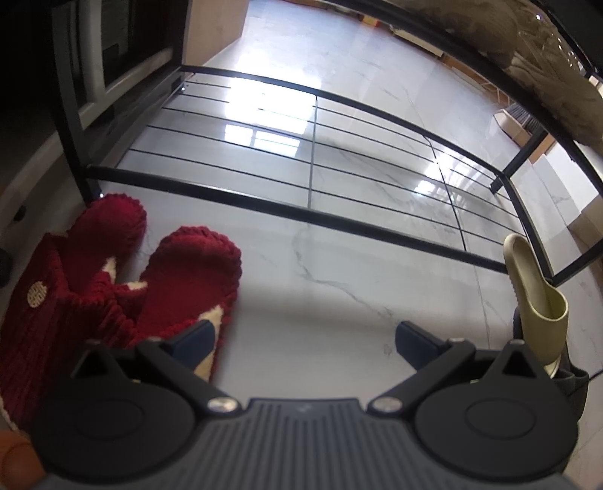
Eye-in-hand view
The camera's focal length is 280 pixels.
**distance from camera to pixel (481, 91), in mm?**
Approx. 1606 mm.

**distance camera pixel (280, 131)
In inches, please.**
Approx. 17 in.

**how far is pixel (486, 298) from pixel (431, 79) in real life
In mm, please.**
Approx. 1215 mm.

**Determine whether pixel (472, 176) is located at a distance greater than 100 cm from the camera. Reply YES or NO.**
NO.

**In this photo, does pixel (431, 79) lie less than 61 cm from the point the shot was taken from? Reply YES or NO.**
NO.

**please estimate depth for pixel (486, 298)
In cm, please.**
Approx. 38 cm.

